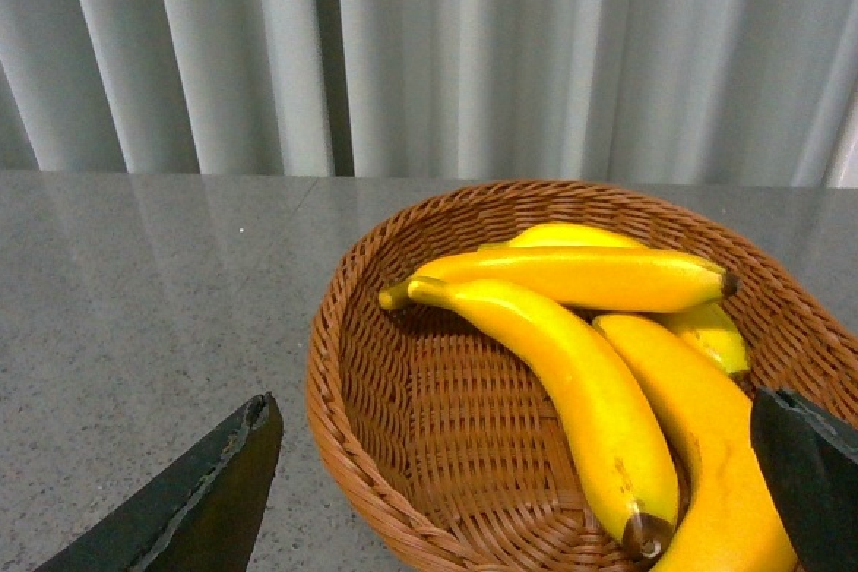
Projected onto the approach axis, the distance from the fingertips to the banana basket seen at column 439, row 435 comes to 13.7 centimeters.
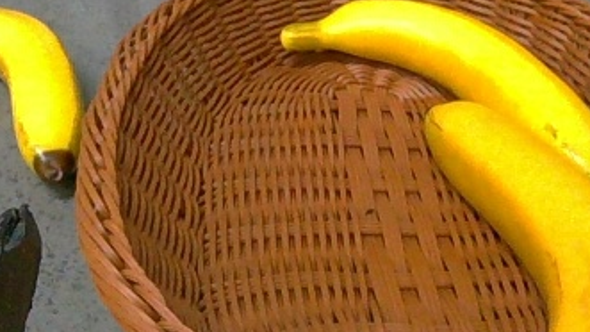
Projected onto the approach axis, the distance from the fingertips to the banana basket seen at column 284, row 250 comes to 14.1 centimeters.
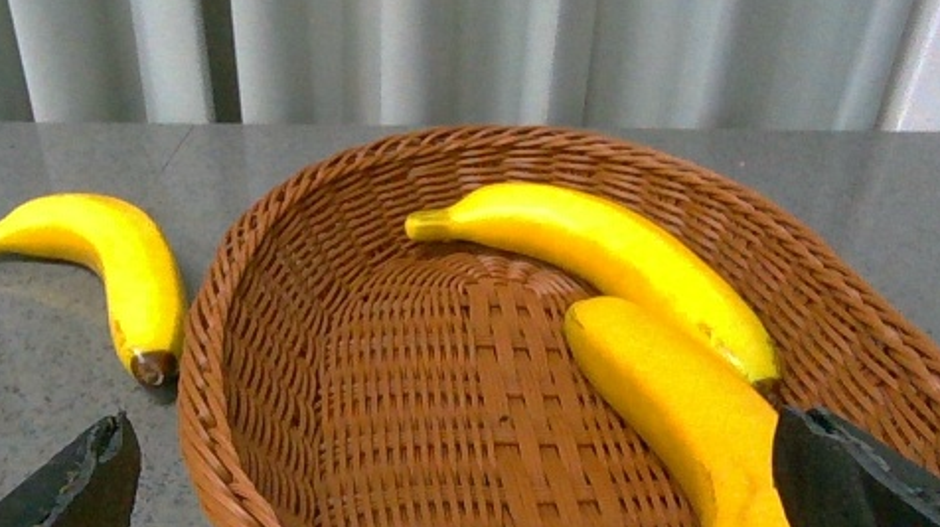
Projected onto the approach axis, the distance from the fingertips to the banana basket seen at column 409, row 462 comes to 14.0 centimeters.
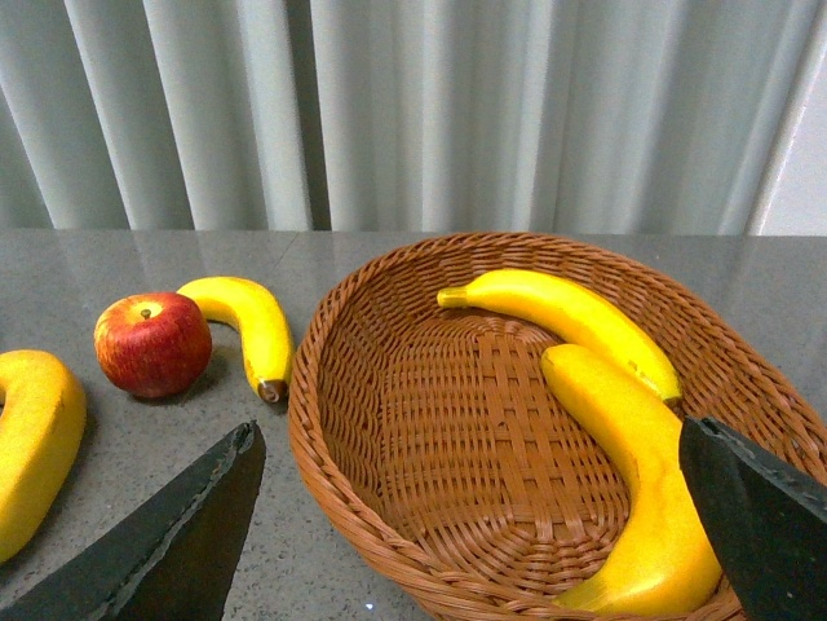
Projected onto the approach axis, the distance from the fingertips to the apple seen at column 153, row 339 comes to 20.0 centimeters.
